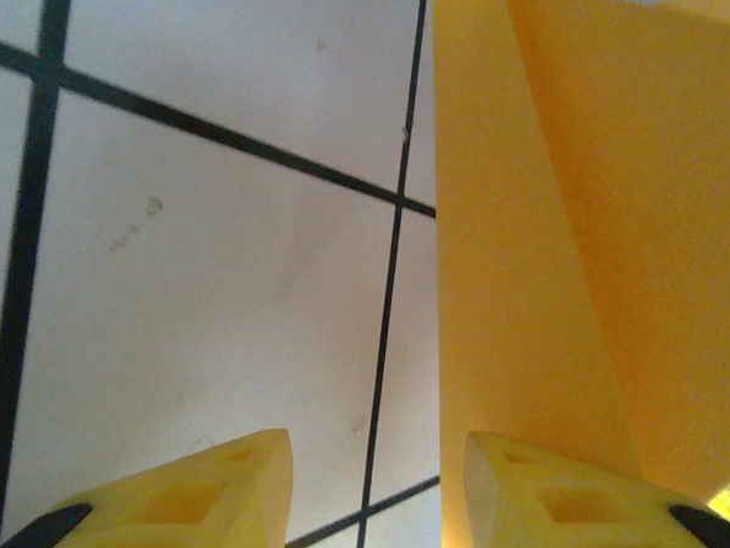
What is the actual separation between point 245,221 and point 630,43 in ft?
0.279

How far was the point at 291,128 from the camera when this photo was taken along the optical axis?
0.390 ft

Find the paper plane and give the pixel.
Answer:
[569,224]

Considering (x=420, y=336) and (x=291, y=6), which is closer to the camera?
(x=291, y=6)

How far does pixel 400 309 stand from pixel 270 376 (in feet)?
0.182

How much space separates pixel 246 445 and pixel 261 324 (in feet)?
0.123

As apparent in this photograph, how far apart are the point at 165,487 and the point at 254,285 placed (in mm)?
52

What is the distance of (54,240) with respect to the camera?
0.266ft

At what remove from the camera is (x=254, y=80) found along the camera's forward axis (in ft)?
0.358

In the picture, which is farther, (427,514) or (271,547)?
(427,514)

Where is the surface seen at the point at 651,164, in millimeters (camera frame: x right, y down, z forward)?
(53, -20, 89)

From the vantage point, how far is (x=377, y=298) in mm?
150

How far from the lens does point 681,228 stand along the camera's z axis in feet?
0.289

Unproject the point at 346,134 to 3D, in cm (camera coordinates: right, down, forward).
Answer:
(-0.5, -3.8, 13.4)

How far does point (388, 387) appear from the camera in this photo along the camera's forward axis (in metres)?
0.159

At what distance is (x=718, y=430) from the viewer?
0.090m

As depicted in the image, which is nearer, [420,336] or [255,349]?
[255,349]

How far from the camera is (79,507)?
64 millimetres
